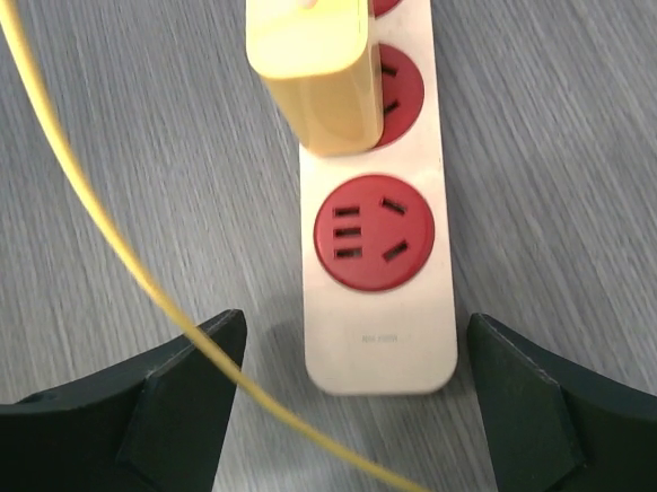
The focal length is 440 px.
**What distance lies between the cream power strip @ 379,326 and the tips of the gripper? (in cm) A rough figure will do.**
2 cm

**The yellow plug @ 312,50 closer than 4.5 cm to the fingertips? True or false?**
False

